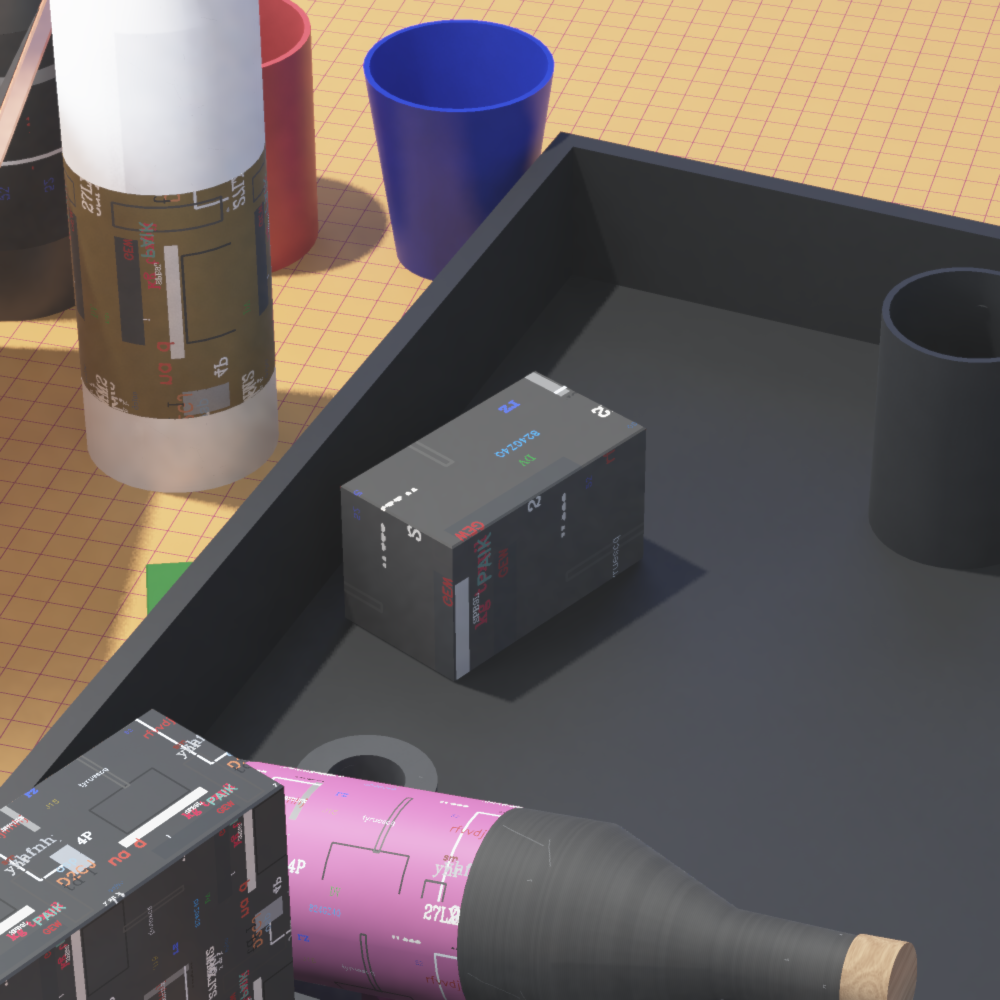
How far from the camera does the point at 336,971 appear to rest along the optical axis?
131.1 cm

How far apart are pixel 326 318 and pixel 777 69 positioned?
338 millimetres

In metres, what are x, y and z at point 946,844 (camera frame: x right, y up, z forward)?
(0.176, -0.136, 1.442)

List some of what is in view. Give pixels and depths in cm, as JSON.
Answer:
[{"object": "cup", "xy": [453, 147], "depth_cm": 172.9}, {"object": "box", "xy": [493, 524], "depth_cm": 150.1}]

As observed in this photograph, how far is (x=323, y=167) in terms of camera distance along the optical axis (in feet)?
6.163

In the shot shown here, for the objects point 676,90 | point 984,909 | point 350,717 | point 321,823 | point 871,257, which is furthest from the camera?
point 676,90

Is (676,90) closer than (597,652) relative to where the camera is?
No

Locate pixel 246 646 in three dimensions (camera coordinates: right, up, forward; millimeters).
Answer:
(-105, -61, 1518)

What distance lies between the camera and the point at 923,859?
143.4cm

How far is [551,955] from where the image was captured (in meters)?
1.263

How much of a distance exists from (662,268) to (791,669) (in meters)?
0.297

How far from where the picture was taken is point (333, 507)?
1571mm

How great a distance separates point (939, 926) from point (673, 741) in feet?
0.488

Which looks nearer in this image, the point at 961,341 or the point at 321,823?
the point at 321,823

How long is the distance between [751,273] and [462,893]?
0.542 metres

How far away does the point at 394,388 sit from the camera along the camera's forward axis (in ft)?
5.264

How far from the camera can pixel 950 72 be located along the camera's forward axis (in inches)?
77.08

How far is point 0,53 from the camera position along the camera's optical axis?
5.500 feet
